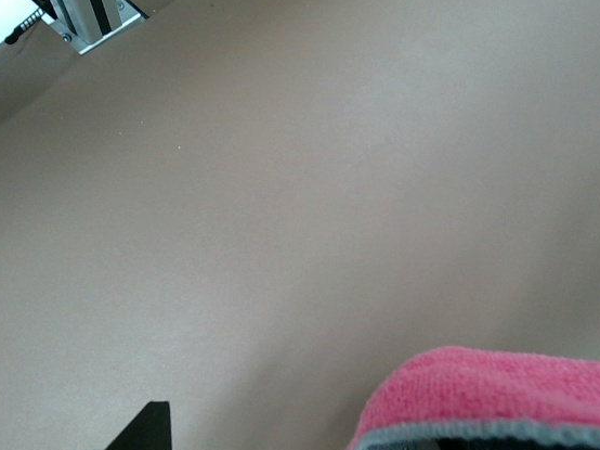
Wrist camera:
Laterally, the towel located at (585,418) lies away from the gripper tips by 8.2 cm right.
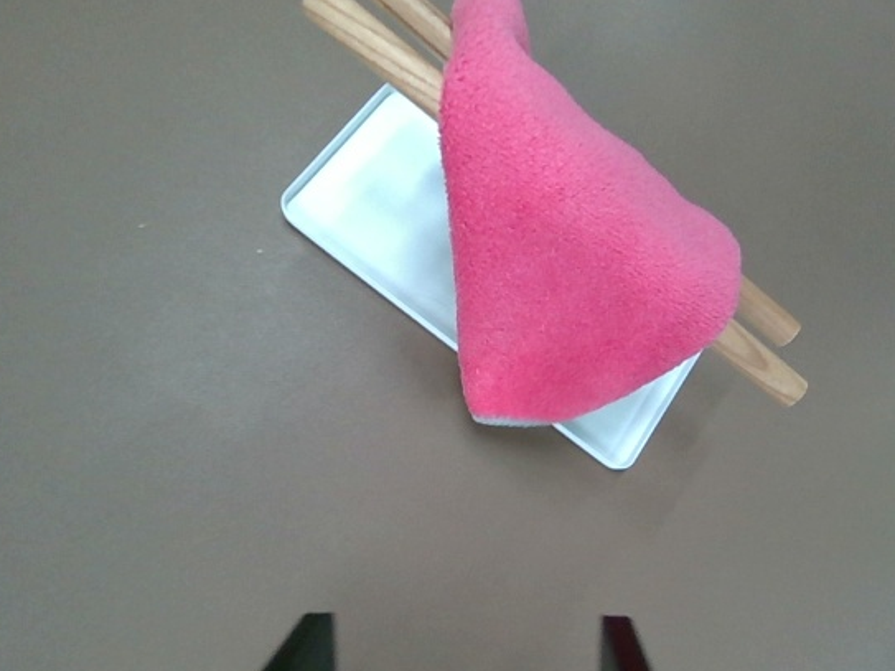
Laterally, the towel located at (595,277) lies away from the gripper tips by 4.4 cm right.
